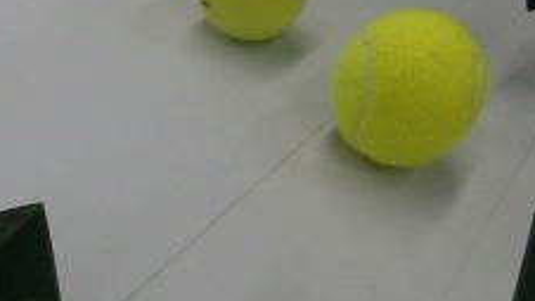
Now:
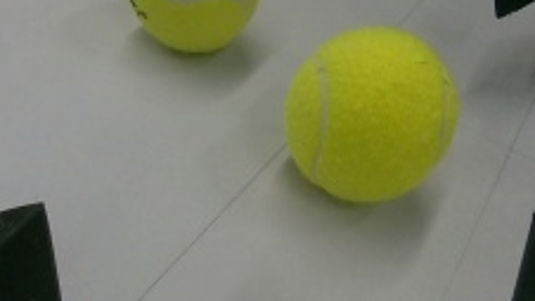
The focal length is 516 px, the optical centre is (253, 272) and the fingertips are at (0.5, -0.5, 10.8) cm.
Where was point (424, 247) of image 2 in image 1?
[454, 209]
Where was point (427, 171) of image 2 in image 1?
[458, 134]
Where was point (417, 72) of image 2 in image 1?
[451, 44]
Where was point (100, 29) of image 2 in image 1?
[167, 20]
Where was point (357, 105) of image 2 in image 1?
[397, 71]
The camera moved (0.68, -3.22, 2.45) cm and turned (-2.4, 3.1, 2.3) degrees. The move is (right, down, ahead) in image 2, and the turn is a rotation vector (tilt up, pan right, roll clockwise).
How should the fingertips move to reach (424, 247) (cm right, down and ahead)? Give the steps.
Match in image 1: (454, 209)
Lens distortion: small
Corrected for the turn = (454, 209) rotated by (2.4, -3.1, -2.3) degrees = (421, 181)
Shift in y = 181 − 247 = -66 px
Pixels from centre = 181 − 272 = -91 px
Depth = (focal length × move down − pixels from centre × move ahead) ÷ shift = (516 × (-3.22) − (-91) × 2.45) ÷ (-66) = (-1661.52 − (-222.95)) ÷ (-66) = -1438.57 ÷ (-66) = 21.8 cm
Right of the camera = (x − centre x) × depth ÷ focal length = (424 − 253) × 21.8 ÷ 516 = 7.2 cm
Down from the camera = (y − centre y) × depth ÷ focal length = (247 − 272) × 21.8 ÷ 516 = -1.1 cm
Offset = (right, down, depth) − fingertips = (7.2, -1.1, 21.8) − (0.5, -0.5, 10.8) = (6.7, -0.6, 11.0) cm
Is that point where the fingertips would close? no
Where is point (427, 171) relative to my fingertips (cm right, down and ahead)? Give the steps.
Match in image 1: (458, 134)
Lens distortion: small
Corrected for the turn = (458, 134) rotated by (2.4, -3.1, -2.3) degrees = (423, 106)
Shift in y = 106 − 171 = -65 px
Pixels from centre = 106 − 272 = -166 px
Depth = (focal length × move down − pixels from centre × move ahead) ÷ shift = (516 × (-3.22) − (-166) × 2.45) ÷ (-65) = (-1661.52 − (-406.7)) ÷ (-65) = -1254.82 ÷ (-65) = 19.3 cm
Right of the camera = (x − centre x) × depth ÷ focal length = (427 − 253) × 19.3 ÷ 516 = 6.5 cm
Down from the camera = (y − centre y) × depth ÷ focal length = (171 − 272) × 19.3 ÷ 516 = -3.8 cm
Offset = (right, down, depth) − fingertips = (6.5, -3.8, 19.3) − (0.5, -0.5, 10.8) = (6.0, -3.3, 8.5) cm
Is that point where the fingertips would close? no
